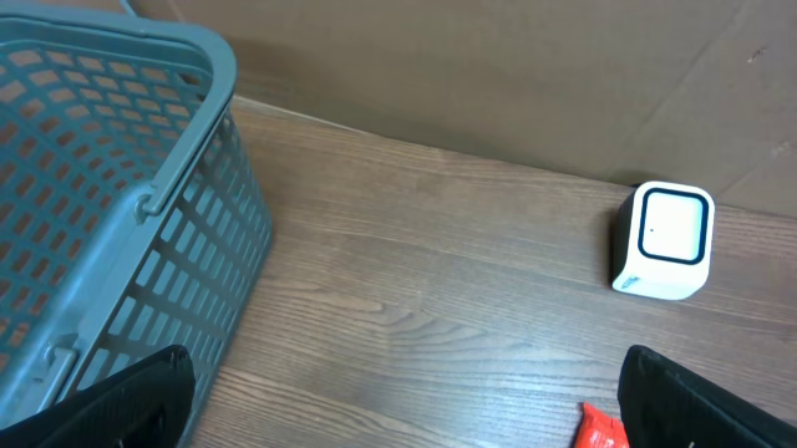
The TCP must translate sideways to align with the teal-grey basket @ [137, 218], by eighteen centimetres left.
